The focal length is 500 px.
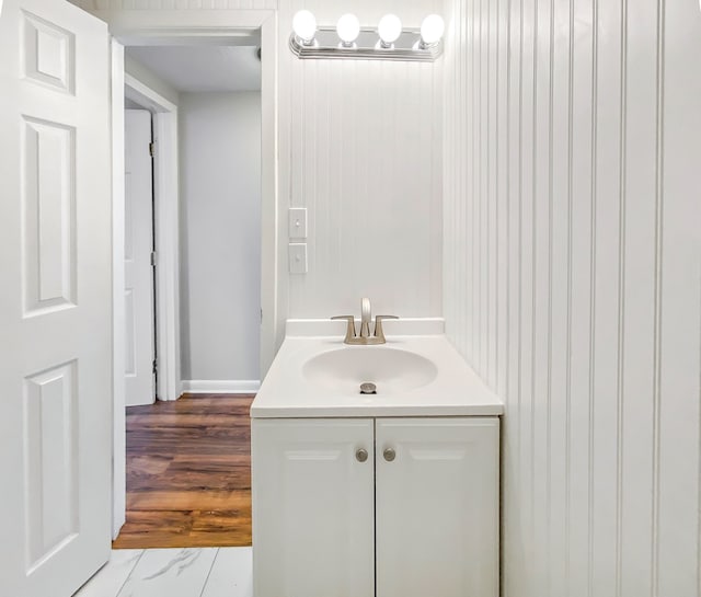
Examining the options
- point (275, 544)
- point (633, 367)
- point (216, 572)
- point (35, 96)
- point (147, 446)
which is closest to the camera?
point (633, 367)

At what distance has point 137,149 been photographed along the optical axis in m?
3.37

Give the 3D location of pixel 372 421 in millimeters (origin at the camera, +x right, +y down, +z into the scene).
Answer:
(52, 287, 1162)

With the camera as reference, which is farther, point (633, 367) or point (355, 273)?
point (355, 273)

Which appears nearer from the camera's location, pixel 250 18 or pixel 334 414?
pixel 334 414

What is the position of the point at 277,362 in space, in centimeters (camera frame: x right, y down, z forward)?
(-23, 20, 154)

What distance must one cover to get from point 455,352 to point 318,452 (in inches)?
26.6

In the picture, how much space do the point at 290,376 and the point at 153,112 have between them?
2741mm

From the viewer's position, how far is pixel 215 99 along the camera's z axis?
3514 mm

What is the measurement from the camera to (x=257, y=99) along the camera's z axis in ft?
11.5

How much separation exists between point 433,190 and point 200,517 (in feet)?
5.31

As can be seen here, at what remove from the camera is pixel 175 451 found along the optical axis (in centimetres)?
271

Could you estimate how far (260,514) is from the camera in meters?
1.15

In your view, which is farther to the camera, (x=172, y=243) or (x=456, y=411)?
(x=172, y=243)

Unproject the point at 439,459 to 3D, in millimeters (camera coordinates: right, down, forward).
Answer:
(208, 376, 1161)

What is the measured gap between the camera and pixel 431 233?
6.18 feet

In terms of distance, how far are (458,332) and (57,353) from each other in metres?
1.26

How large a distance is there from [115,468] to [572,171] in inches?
75.6

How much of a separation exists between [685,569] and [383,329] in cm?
138

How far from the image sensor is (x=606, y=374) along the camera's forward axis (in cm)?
69

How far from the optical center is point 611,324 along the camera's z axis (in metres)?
0.67

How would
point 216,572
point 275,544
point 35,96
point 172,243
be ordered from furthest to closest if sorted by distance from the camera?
point 172,243 → point 216,572 → point 35,96 → point 275,544

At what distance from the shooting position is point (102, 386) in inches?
68.3
